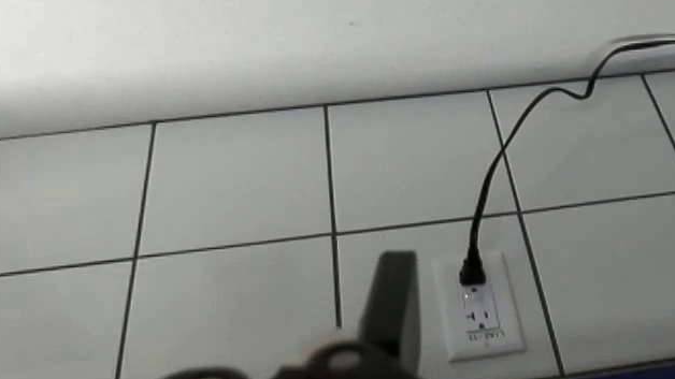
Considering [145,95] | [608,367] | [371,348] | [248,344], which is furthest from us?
[145,95]

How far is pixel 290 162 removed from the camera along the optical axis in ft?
3.047

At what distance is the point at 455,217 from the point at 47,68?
0.474 meters

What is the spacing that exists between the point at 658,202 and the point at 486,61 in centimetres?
26.9

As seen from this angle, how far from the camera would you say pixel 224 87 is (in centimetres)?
95.8

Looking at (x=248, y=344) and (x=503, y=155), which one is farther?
(x=503, y=155)

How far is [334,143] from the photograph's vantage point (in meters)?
0.942

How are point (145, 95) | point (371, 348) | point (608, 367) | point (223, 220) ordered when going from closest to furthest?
1. point (371, 348)
2. point (608, 367)
3. point (223, 220)
4. point (145, 95)

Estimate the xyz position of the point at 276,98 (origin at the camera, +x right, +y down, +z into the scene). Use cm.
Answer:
(-7.0, -11.0, 97.3)

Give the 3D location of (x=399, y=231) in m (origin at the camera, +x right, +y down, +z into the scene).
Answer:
(0.067, 0.045, 0.844)

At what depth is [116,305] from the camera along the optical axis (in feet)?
2.712

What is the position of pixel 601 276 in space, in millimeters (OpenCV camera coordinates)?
(270, 90, 775)

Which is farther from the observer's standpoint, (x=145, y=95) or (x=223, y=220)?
(x=145, y=95)

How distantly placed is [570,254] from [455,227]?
127mm

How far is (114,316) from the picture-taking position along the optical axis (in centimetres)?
81.9

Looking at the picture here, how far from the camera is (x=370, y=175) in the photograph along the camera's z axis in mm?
902

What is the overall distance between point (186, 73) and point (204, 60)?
0.094ft

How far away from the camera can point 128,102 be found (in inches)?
38.19

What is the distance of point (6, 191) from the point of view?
948 millimetres

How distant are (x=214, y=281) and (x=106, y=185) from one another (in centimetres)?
19.5

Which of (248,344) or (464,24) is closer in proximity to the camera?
(248,344)

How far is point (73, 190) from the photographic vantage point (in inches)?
36.96

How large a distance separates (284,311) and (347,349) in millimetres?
688
